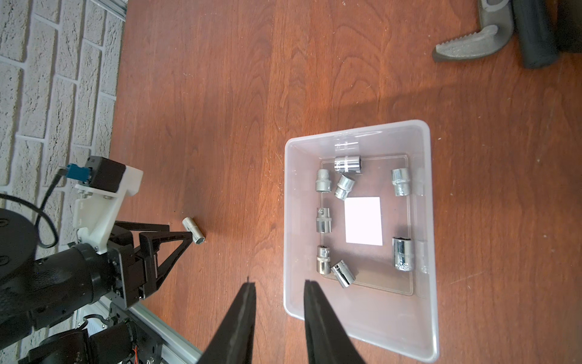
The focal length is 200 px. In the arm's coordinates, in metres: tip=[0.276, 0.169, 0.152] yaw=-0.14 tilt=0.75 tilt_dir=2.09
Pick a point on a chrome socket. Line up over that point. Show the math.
Chrome socket: at (346, 183)
Spot straight below the gripper: (348, 242)
Gap right in the image: about 0.002 m
Gap up in the image: about 0.059 m
Image right, in the arm's axes = (cos(yaw), sin(yaw)) = (cos(-0.14), sin(-0.14)) = (0.990, -0.140)
Image up, in the arm's axes = (-sin(yaw), cos(yaw)) = (0.140, 0.990)
Move = gap right * image right + gap up * image up = 0.002 * (0.990, -0.140) + 0.059 * (0.140, 0.990) = (0.010, 0.058) m
Target = tip + move = (0.276, 0.169) + (0.010, 0.058) = (0.286, 0.227) m
Distance to move = sqrt(0.010^2 + 0.058^2) = 0.059 m
Lined up to begin with (within 0.02 m)? 0.059 >= 0.02, so no
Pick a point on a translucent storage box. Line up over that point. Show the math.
Translucent storage box: at (385, 308)
Spot straight below the gripper: (348, 242)
Gap right in the image: about 0.034 m
Gap up in the image: about -0.054 m
Image right, in the arm's axes = (cos(yaw), sin(yaw)) = (cos(-0.14), sin(-0.14)) = (0.990, -0.140)
Image up, in the arm's axes = (-sin(yaw), cos(yaw)) = (0.140, 0.990)
Move = gap right * image right + gap up * image up = 0.034 * (0.990, -0.140) + (-0.054) * (0.140, 0.990) = (0.026, -0.058) m
Target = tip + move = (0.276, 0.169) + (0.026, -0.058) = (0.302, 0.111) m
Distance to move = sqrt(0.026^2 + (-0.058)^2) = 0.064 m
Lined up to begin with (within 0.02 m)? 0.064 >= 0.02, so no
